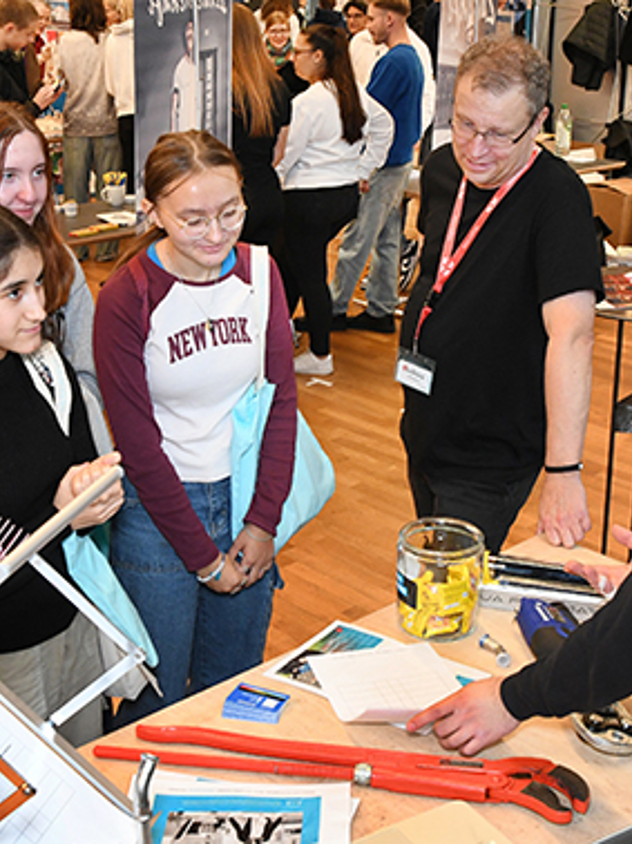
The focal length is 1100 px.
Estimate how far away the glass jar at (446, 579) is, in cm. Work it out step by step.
Opposite edges: (440, 517), (440, 641)
Physical span ~ 21.2 cm
Apparent span = 641 - 517 = 124 px
Depth = focal length * physical span / apparent span = 1100 * 21.2 / 124 = 188.1 cm
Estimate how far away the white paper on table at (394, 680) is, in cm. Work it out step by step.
Opposite edges: (321, 691), (456, 674)
Physical span ~ 21.4 cm
Apparent span = sqrt((456 - 321)**2 + (691 - 674)**2) = 136 px
Depth = focal length * physical span / apparent span = 1100 * 21.4 / 136 = 173.1 cm
